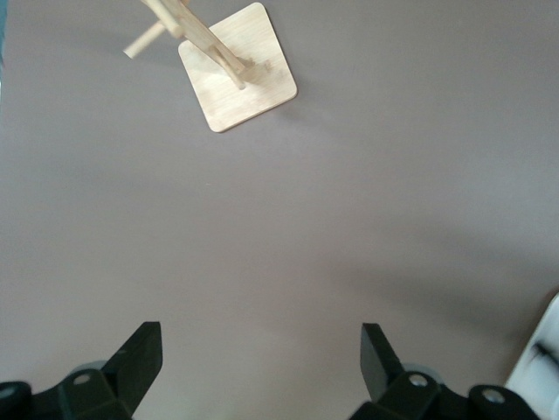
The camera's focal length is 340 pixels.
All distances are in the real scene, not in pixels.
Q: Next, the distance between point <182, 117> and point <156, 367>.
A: 0.525 m.
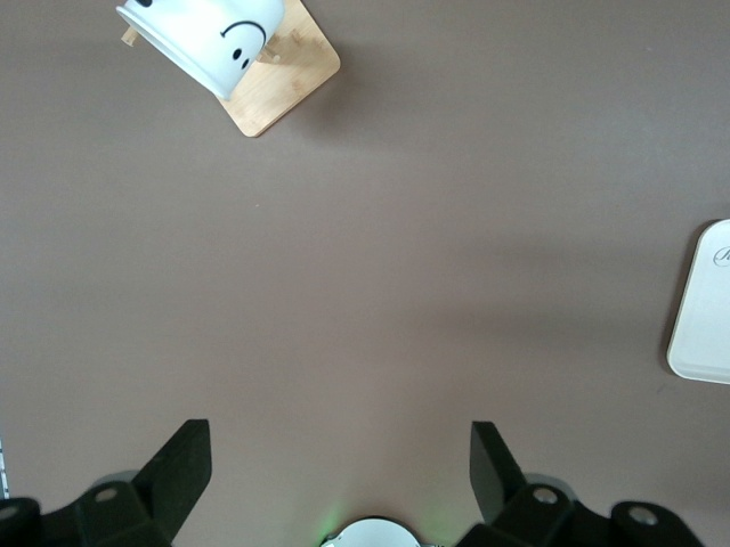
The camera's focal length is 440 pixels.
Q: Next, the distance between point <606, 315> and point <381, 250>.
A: 0.324 m.
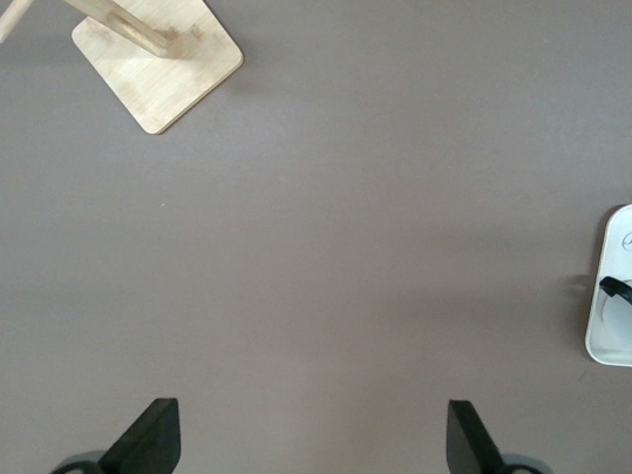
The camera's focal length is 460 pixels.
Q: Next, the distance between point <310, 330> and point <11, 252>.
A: 0.433 m.
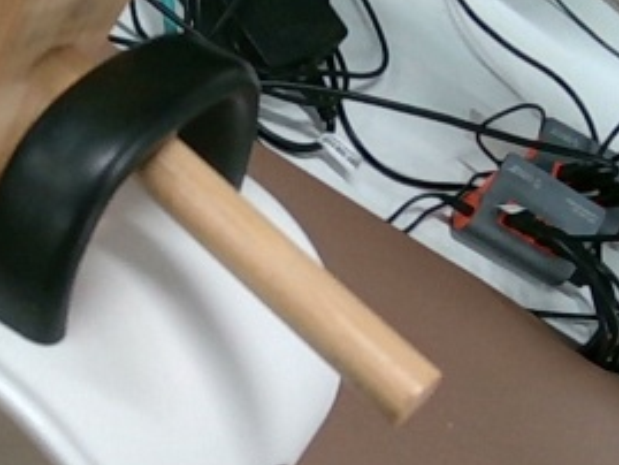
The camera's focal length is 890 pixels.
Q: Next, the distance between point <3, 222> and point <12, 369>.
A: 0.022 m.
